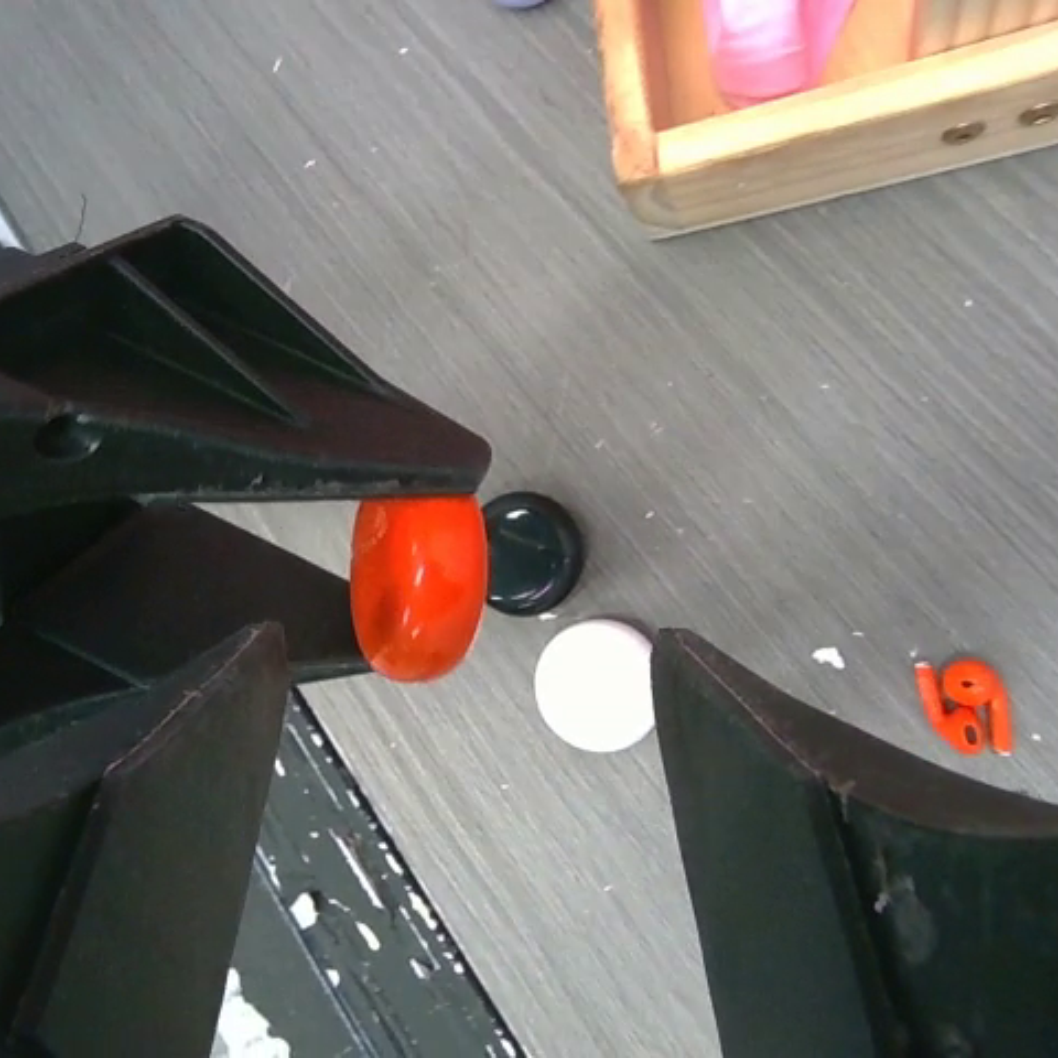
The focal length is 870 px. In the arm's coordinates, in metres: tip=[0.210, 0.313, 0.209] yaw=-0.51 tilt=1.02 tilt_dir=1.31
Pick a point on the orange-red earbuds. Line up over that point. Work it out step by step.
Orange-red earbuds: pixel (966, 702)
Spot straight below the gripper: (668, 632)
Gap right in the image ≈ 0.099 m
Gap up in the image ≈ -0.023 m
Image right, in the arm's axes = (cos(yaw), sin(yaw)) = (cos(-0.51), sin(-0.51)) = (0.873, -0.488)
Image up, in the arm's axes = (-sin(yaw), cos(yaw)) = (0.488, 0.873)
Move = gap right × image right + gap up × image up = 0.099 × (0.873, -0.488) + (-0.023) × (0.488, 0.873) = (0.075, -0.068) m
New position = tip + move = (0.210, 0.313) + (0.075, -0.068) = (0.285, 0.245) m
Length of the move = √(0.075² + (-0.068)²) = 0.101 m
Lined up to begin with (within 0.02 m)? 0.101 ≥ 0.02, so no
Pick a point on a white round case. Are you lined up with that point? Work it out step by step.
White round case: pixel (596, 686)
Spot straight below the gripper: (668, 632)
Gap right in the image ≈ -0.025 m
Gap up in the image ≈ -0.020 m
Image right, in the arm's axes = (cos(yaw), sin(yaw)) = (cos(-0.51), sin(-0.51)) = (0.873, -0.488)
Image up, in the arm's axes = (-sin(yaw), cos(yaw)) = (0.488, 0.873)
Move = gap right × image right + gap up × image up = -0.025 × (0.873, -0.488) + (-0.020) × (0.488, 0.873) = (-0.032, -0.005) m
New position = tip + move = (0.210, 0.313) + (-0.032, -0.005) = (0.178, 0.308) m
Length of the move = √((-0.032)² + (-0.005)²) = 0.032 m
Lined up (within 0.02 m)? 0.032 ≥ 0.02, so no
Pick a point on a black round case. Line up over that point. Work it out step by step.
Black round case: pixel (534, 554)
Spot straight below the gripper: (668, 632)
Gap right in the image ≈ -0.047 m
Gap up in the image ≈ 0.030 m
Image right, in the arm's axes = (cos(yaw), sin(yaw)) = (cos(-0.51), sin(-0.51)) = (0.873, -0.488)
Image up, in the arm's axes = (-sin(yaw), cos(yaw)) = (0.488, 0.873)
Move = gap right × image right + gap up × image up = -0.047 × (0.873, -0.488) + 0.030 × (0.488, 0.873) = (-0.026, 0.049) m
New position = tip + move = (0.210, 0.313) + (-0.026, 0.049) = (0.184, 0.362) m
Length of the move = √((-0.026)² + 0.049²) = 0.055 m
Lined up to begin with (within 0.02 m)? 0.055 ≥ 0.02, so no
